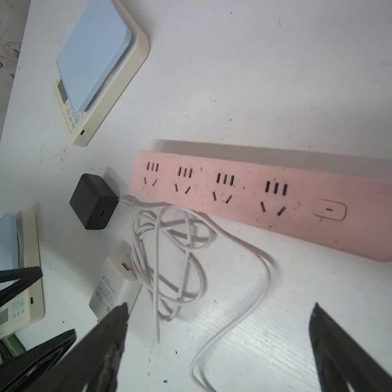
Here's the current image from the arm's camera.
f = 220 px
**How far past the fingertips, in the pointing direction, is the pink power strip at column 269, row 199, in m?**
0.079 m

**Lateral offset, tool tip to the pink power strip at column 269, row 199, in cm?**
Right 3.8 cm

